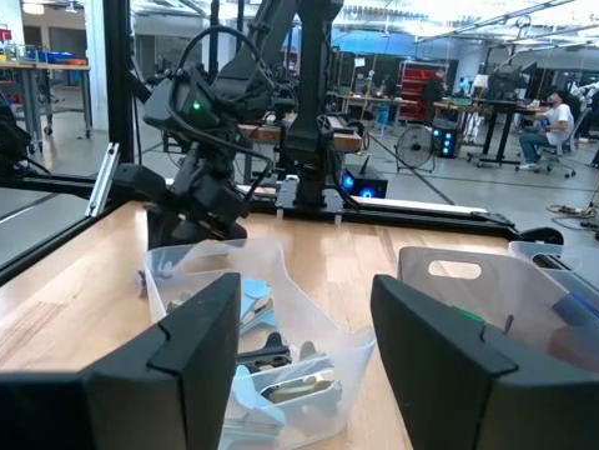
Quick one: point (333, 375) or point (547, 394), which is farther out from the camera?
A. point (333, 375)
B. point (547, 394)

A.

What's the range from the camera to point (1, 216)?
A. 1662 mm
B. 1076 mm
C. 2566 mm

C.

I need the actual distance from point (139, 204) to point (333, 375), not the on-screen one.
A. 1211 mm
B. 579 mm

B.

